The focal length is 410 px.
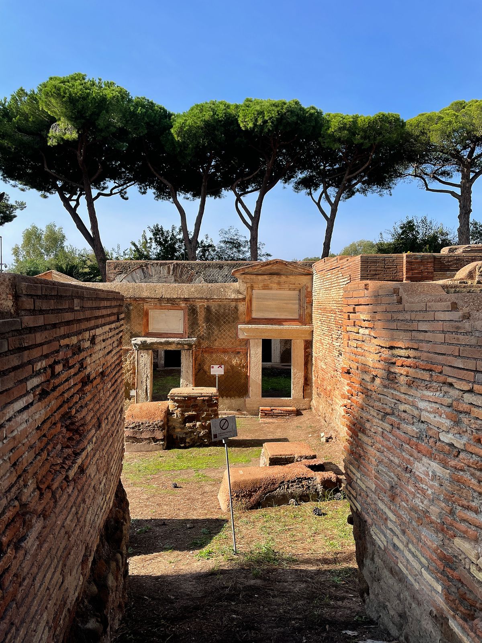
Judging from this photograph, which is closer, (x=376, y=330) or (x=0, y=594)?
(x=0, y=594)

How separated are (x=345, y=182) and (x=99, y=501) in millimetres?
21363

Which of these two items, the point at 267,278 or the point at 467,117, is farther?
the point at 467,117

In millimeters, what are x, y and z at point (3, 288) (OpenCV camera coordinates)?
(-1025, -141, 1780)

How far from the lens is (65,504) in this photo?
97.0 inches

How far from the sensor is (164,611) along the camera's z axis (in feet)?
12.8

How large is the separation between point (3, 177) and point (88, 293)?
21438 millimetres

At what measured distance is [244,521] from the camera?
5.75 meters

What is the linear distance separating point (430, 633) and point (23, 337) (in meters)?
2.94

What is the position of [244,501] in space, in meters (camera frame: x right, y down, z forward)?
(0.06, 2.67, 6.12)

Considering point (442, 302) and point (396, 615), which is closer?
point (442, 302)

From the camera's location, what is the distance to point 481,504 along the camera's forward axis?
212 centimetres

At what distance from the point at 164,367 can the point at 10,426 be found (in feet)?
56.4

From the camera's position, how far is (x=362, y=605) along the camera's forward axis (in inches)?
149

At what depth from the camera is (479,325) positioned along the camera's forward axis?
86.7 inches

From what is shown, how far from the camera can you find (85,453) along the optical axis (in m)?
2.94

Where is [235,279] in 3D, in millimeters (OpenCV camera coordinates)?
(-197, -1648, 16219)

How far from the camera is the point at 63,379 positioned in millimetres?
2547

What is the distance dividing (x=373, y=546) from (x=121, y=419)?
3.00m

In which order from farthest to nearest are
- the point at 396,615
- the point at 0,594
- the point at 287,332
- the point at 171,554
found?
the point at 287,332, the point at 171,554, the point at 396,615, the point at 0,594

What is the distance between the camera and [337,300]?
966 centimetres

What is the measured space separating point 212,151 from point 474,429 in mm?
21411

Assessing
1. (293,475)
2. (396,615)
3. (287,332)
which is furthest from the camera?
(287,332)
